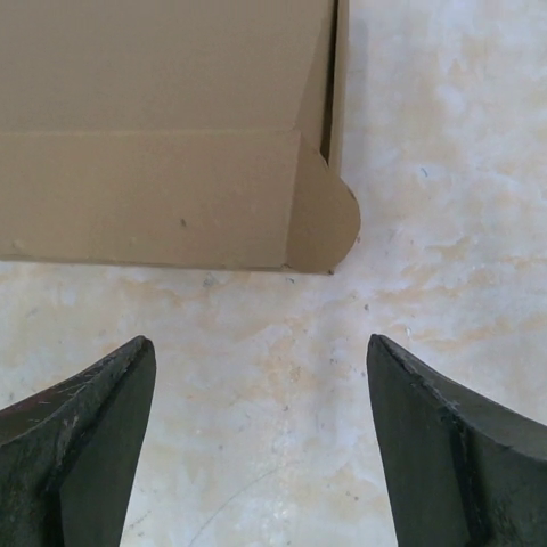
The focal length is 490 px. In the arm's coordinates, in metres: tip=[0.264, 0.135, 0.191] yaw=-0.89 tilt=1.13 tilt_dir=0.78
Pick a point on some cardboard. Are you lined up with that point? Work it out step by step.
Cardboard: pixel (107, 131)
Spot straight below the gripper: (320, 376)
Gap right in the image ≈ -0.074 m
Gap up in the image ≈ 0.095 m
Image right, in the arm's axes = (cos(yaw), sin(yaw)) = (cos(-0.89), sin(-0.89)) = (0.629, -0.777)
Image up, in the arm's axes = (-sin(yaw), cos(yaw)) = (0.777, 0.629)
Move = gap right × image right + gap up × image up = -0.074 × (0.629, -0.777) + 0.095 × (0.777, 0.629) = (0.027, 0.117) m
Goal = tip + move = (0.264, 0.135) + (0.027, 0.117) = (0.291, 0.252) m
Length of the move = √(0.027² + 0.117²) = 0.120 m
Lined up (within 0.02 m)? 0.120 ≥ 0.02, so no
